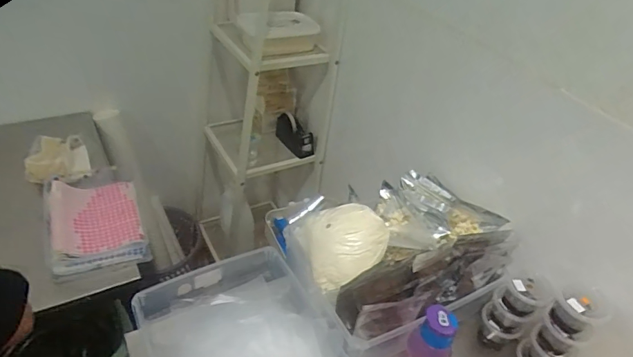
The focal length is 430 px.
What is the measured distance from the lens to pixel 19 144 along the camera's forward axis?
1.01 meters

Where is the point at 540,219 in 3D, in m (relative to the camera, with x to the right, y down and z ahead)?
(0.396, 0.073, 0.766)

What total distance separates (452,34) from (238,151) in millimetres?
750

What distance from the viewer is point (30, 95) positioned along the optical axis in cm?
114.9

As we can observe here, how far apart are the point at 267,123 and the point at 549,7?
817 mm

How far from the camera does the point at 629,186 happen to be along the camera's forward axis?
62.1 cm

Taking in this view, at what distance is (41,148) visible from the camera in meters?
1.02

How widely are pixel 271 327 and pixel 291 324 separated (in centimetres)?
3.7

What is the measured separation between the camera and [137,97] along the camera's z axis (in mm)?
1334

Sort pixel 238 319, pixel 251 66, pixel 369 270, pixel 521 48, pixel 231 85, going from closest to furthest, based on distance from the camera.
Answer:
1. pixel 369 270
2. pixel 238 319
3. pixel 521 48
4. pixel 251 66
5. pixel 231 85

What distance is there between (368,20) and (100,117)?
0.75m

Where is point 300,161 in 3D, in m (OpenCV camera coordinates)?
(-0.046, -0.050, 1.292)

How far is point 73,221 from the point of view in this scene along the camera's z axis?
0.90 metres

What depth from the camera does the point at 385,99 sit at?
1.27 m

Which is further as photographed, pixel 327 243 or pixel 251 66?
pixel 251 66

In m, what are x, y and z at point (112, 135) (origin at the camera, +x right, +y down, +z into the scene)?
(-0.579, -0.122, 1.232)

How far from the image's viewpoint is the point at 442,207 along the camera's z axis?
2.909ft

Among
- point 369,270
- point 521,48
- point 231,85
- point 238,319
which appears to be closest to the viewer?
point 369,270

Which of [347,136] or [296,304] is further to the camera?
[347,136]

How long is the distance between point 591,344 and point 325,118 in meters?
0.92

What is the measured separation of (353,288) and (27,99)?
1015 millimetres

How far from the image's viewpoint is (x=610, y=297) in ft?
2.15

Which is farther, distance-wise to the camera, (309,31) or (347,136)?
(347,136)
